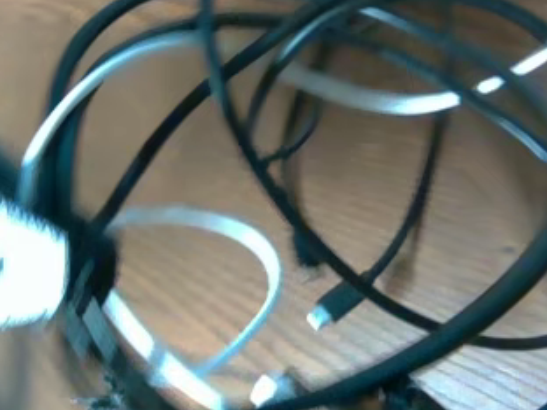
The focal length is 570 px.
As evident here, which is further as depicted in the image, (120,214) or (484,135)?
(120,214)

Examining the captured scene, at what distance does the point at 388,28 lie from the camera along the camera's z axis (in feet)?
0.968

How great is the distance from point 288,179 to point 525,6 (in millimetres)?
135

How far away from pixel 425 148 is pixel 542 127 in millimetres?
49

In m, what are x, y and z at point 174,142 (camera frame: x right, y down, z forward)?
(-0.066, -0.041, 0.375)

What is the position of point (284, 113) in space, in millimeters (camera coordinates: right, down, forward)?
(6, -51, 323)

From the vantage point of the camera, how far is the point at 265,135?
0.327 metres

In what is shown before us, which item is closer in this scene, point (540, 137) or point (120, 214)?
point (540, 137)

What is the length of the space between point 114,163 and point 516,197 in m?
0.276

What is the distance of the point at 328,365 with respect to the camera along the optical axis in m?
0.272

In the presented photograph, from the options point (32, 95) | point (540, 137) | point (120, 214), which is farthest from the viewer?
point (32, 95)

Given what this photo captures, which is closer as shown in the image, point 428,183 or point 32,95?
point 428,183

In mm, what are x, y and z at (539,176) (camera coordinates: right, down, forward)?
(106, -11, 235)

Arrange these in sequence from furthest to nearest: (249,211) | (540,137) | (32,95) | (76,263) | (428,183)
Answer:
1. (32,95)
2. (249,211)
3. (428,183)
4. (540,137)
5. (76,263)

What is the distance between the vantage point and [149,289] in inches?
14.16

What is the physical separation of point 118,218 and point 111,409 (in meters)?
0.317

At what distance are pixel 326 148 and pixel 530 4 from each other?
109 mm

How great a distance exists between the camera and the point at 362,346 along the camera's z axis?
264 mm

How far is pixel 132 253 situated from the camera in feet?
1.241

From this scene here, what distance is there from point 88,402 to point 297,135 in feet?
0.751

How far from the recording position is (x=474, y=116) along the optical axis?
0.844 ft

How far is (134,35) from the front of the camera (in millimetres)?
428

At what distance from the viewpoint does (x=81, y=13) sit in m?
0.484
